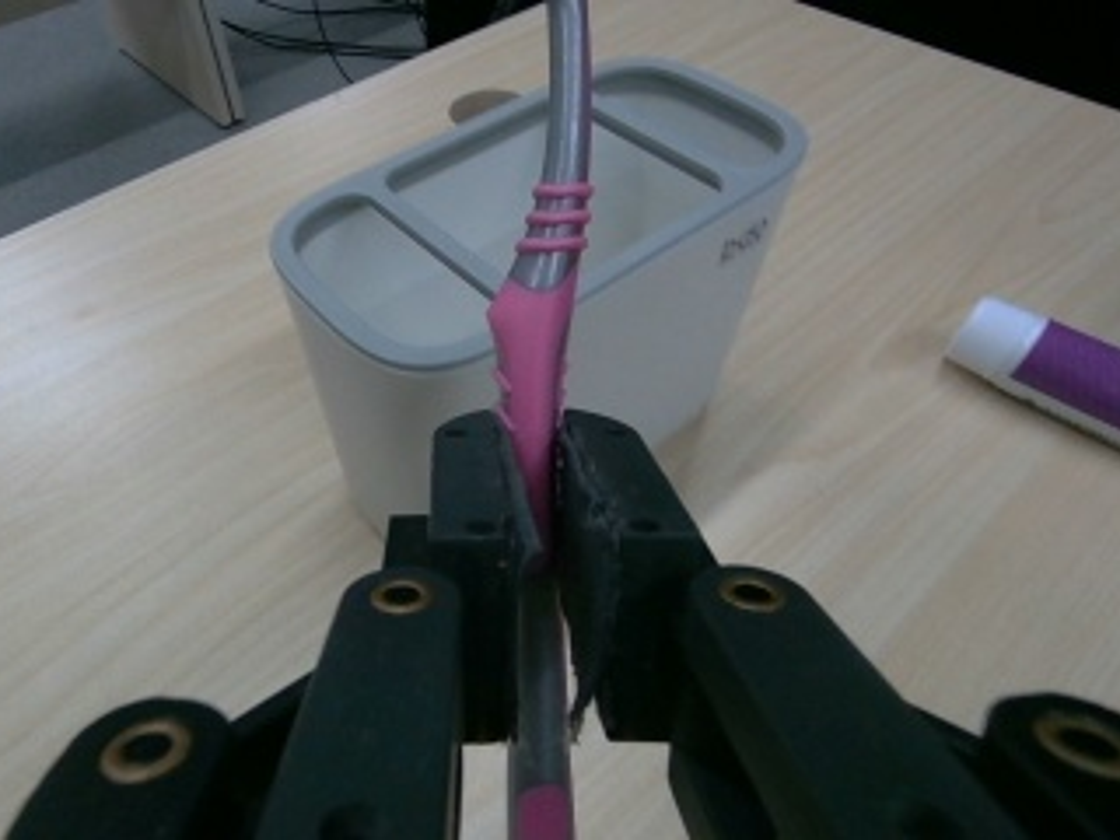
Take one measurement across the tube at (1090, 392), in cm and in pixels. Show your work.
Physical span ≈ 3.0 cm
Endpoints: (1074, 426), (1113, 348)
Span in pixels = √((1113 - 1074)² + (426 - 348)²) = 87 px
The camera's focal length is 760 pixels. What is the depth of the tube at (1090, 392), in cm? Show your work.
Depth = focal length · physical span / span in pixels = 760 · 3.0 / 87 = 26.2 cm
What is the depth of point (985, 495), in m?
0.272
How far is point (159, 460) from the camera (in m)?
0.293
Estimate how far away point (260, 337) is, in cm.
33.5
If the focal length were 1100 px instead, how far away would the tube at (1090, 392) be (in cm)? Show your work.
Depth = focal length · physical span / span in pixels = 1100 · 3.0 / 87 = 37.9 cm
